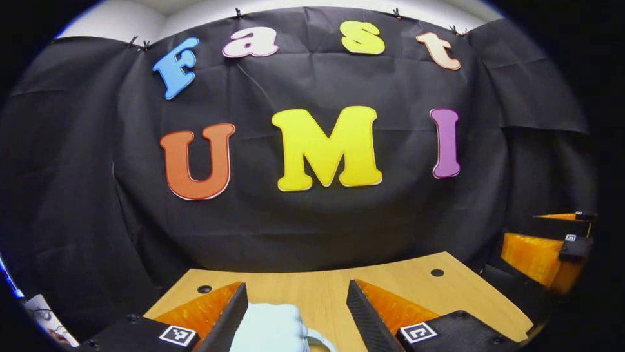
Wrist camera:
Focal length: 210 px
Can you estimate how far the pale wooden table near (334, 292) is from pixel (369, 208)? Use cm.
approx. 32.2 centimeters
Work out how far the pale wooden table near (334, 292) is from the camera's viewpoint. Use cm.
approx. 52.7 centimeters
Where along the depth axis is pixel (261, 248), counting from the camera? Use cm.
approx. 66.1 centimeters
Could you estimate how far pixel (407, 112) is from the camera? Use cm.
approx. 64.8 centimeters
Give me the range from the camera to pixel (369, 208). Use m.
approx. 0.650 meters
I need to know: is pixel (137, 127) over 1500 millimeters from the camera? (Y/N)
N
